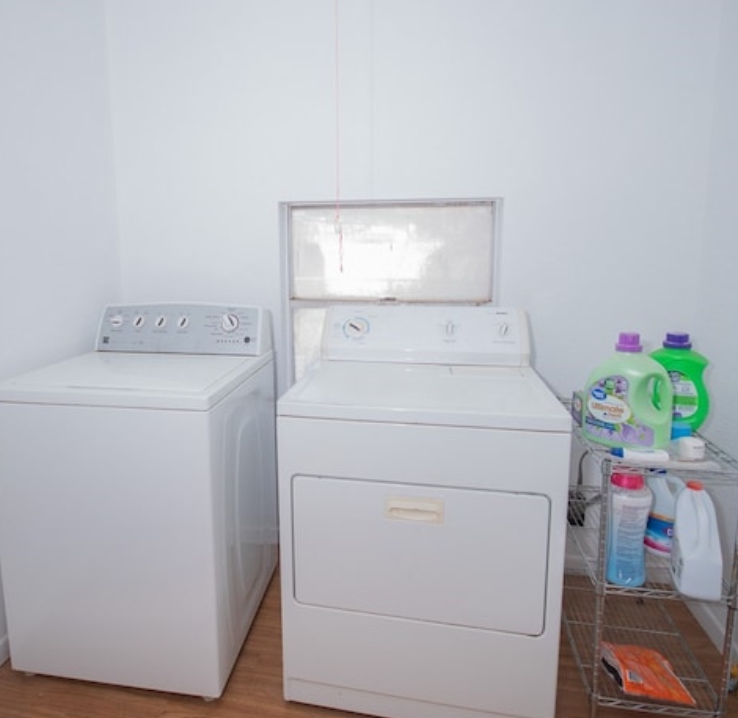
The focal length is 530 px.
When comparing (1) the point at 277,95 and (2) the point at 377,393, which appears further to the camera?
(1) the point at 277,95

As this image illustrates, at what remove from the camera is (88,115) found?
188cm

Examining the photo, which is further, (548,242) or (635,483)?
(548,242)

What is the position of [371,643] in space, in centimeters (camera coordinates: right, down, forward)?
(0, 75, 141)

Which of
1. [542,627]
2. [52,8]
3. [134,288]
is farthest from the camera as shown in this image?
[134,288]

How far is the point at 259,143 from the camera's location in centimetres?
198

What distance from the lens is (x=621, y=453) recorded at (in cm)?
148

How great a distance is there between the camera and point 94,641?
4.80 ft

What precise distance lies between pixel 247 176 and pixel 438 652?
171 cm

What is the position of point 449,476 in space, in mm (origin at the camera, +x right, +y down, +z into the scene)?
(189, 282, 1303)

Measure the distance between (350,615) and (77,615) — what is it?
2.58 feet

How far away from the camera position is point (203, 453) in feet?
4.33

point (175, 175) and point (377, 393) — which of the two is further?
point (175, 175)

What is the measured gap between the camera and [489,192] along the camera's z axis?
6.38ft

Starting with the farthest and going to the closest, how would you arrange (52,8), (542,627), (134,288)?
(134,288), (52,8), (542,627)

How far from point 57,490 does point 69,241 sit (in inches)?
36.1

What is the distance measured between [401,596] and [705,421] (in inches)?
49.1

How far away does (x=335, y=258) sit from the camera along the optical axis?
2.12 meters

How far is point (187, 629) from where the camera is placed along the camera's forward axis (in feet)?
4.68

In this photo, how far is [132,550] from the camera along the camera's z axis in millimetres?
1396

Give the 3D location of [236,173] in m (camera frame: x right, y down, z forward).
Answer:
(-0.52, -0.72, 2.01)

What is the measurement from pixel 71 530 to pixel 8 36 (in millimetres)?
1480

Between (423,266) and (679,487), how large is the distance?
110 centimetres
